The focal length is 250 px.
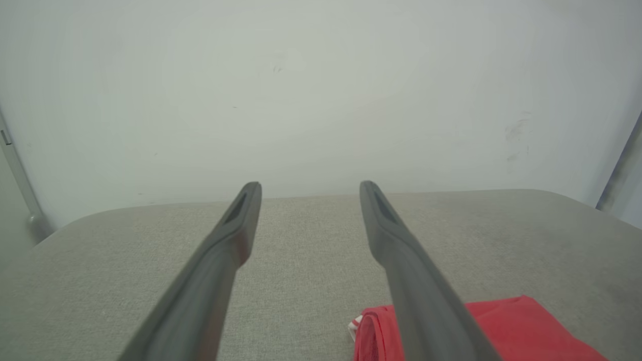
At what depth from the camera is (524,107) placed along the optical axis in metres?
0.737

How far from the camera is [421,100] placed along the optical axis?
2.227ft

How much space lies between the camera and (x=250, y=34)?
55.6cm

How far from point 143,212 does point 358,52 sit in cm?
58.5

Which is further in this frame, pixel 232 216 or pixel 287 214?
pixel 287 214

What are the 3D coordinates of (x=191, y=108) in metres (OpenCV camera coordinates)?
(-0.315, -0.176, 0.599)

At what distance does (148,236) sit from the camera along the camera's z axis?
380 millimetres

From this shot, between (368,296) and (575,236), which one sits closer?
(368,296)

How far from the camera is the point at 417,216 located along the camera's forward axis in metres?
0.456

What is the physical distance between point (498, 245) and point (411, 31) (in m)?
0.522

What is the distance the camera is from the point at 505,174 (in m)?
0.824

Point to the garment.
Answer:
(509, 328)

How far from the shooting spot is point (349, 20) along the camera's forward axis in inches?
22.62

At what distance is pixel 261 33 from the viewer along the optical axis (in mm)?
558

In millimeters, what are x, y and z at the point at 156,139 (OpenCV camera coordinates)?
(-414, -102, 617)

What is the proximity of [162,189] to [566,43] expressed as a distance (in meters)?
1.221

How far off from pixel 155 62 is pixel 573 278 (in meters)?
0.847

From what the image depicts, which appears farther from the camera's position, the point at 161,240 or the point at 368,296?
the point at 161,240
